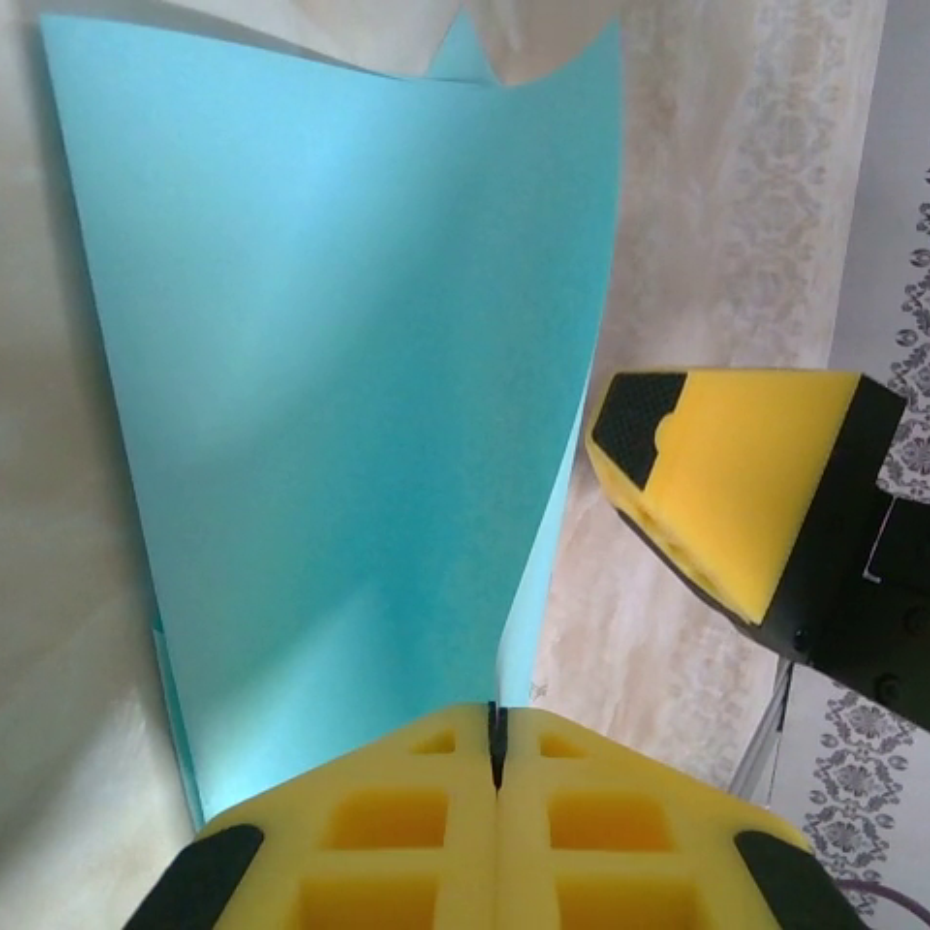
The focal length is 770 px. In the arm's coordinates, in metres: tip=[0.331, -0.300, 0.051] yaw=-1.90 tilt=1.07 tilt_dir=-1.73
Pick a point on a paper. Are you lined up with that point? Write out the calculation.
Paper: pixel (347, 266)
Where the gripper would land if lowered straight down: (296, 675)
Error right in the image ~ 0.016 m
Error up in the image ~ 0.056 m
Image right, in the arm's axes = (cos(yaw), sin(yaw)) = (cos(-1.90), sin(-1.90)) = (-0.323, -0.946)
Image up, in the arm's axes = (-sin(yaw), cos(yaw)) = (0.946, -0.323)
Move = error right * image right + error up * image up = 0.016 * (-0.323, -0.946) + 0.056 * (0.946, -0.323) = (0.048, -0.033) m
Target = tip + move = (0.331, -0.300) + (0.048, -0.033) = (0.379, -0.333) m
Length of the move = sqrt(0.048**2 + (-0.033)**2) = 0.058 m
Lined up (within 0.02 m)? 0.058 >= 0.02, so no
